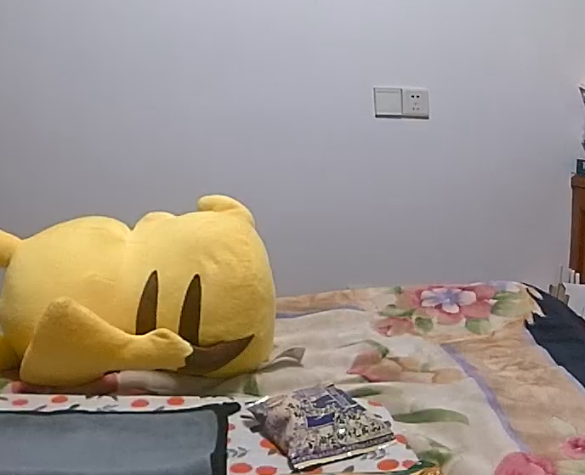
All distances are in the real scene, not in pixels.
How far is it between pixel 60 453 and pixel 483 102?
1.75m

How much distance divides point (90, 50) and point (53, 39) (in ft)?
0.42

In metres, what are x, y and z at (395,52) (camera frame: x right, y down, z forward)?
(0.334, -0.579, 1.894)

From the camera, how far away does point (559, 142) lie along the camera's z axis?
77.20 inches

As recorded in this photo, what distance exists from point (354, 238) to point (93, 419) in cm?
139.7

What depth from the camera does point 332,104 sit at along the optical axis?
1901 millimetres

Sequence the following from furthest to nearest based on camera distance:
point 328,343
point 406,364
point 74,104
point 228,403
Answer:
point 74,104 > point 328,343 > point 406,364 > point 228,403

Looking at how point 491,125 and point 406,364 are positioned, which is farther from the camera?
point 491,125

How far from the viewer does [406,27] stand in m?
1.89

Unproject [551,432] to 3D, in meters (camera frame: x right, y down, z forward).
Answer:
(0.317, 0.216, 0.682)

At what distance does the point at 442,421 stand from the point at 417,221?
1313 millimetres

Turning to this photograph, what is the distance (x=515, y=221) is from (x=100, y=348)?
1596 mm

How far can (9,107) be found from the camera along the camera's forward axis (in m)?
1.81

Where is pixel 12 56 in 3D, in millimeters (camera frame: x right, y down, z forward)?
(-848, -598, 1788)

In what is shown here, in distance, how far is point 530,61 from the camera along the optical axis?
1923mm

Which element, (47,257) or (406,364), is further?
(406,364)

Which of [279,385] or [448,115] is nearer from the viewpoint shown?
[279,385]

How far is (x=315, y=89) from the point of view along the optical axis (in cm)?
189.1

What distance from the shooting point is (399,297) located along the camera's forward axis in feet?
3.87

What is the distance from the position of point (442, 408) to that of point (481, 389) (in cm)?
9.2

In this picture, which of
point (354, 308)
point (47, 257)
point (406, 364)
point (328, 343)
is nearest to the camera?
point (47, 257)

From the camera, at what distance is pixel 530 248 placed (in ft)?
6.57

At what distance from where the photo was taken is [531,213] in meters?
1.99
